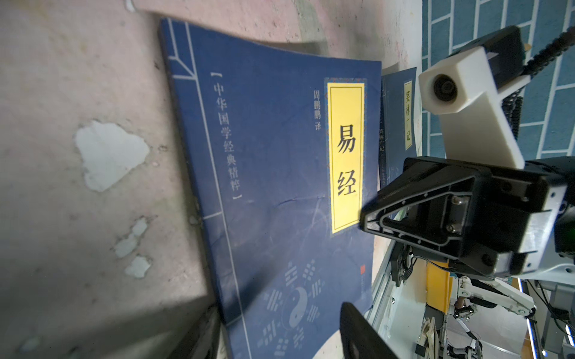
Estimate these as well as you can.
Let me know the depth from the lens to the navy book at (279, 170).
104 mm
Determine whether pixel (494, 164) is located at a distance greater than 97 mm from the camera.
yep
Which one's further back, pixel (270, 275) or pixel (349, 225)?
pixel (349, 225)
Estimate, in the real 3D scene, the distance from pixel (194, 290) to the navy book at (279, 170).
65 mm
